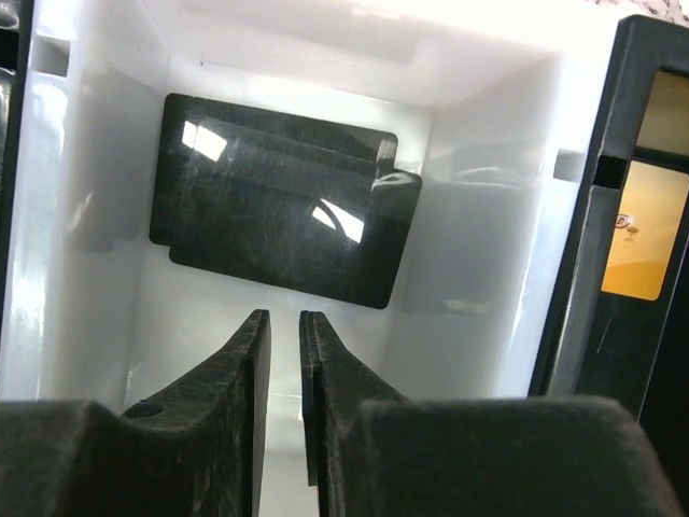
Q1. I need to know which of the spot at pixel (438, 330) and the spot at pixel (576, 253) is farther from the camera.
A1. the spot at pixel (438, 330)

Q2. What's the depth of the spot at pixel (36, 68) in this frame?
A2. 85 millimetres

Q3. Give the depth of the spot at pixel (312, 264) relative to the camera.
A3. 176 millimetres

Q4. Tell me how far into the scene the spot at pixel (182, 127) sits, measured from the camera.
A4. 161 millimetres

Q5. distance camera the spot at pixel (165, 233)
A5. 164 millimetres

Q6. what is distance between the spot at pixel (312, 264) and the spot at pixel (36, 68)
A6. 110 millimetres

Q7. Roughly how far is the spot at pixel (182, 127) from the spot at pixel (290, 327) in the actual scene?
A7. 84 millimetres

Q8. how far away is the spot at pixel (290, 327) from the camera in this shot
A8. 180 millimetres

